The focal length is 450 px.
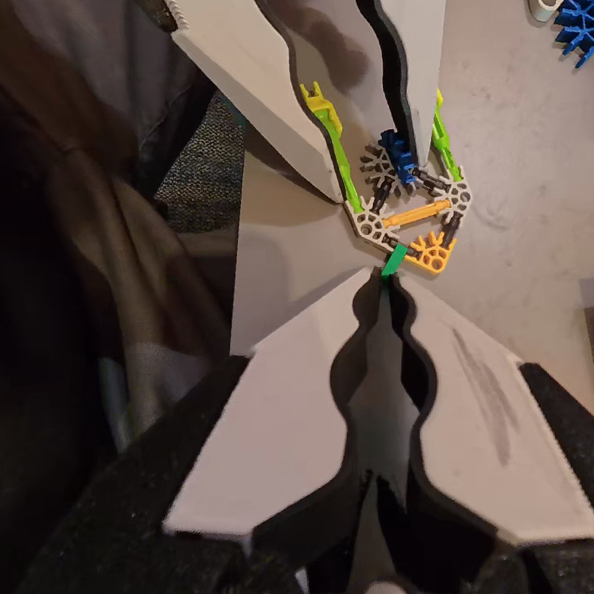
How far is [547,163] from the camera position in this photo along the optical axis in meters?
0.16

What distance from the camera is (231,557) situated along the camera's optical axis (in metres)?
0.06

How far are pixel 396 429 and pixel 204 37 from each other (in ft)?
0.39

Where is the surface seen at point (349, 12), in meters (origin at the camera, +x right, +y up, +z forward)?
(0.022, 0.106, 0.174)

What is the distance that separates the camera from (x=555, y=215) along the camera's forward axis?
0.16 meters

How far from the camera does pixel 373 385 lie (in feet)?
0.48

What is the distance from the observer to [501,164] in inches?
6.32

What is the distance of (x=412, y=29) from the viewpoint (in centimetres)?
12.2

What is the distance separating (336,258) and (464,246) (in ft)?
0.15

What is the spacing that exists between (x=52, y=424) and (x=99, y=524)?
9.1 centimetres

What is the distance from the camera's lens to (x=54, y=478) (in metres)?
0.15

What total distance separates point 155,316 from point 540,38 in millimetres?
201

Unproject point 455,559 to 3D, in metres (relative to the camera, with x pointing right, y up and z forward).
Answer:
(0.026, -0.043, 0.067)

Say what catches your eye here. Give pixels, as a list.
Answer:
- short green rod (392,264)

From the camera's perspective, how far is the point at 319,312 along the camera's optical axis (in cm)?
11.2
